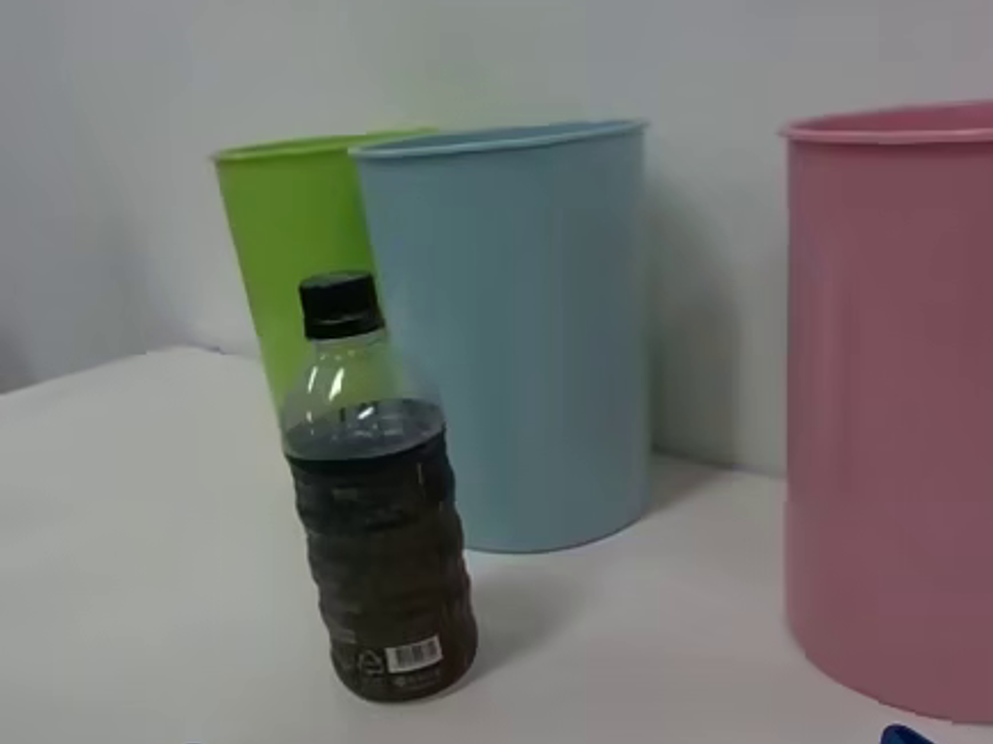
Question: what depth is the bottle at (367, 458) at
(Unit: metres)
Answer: 0.351 m

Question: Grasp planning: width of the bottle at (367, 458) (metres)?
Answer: 0.064 m

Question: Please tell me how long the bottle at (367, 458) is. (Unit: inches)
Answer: 7.2 in

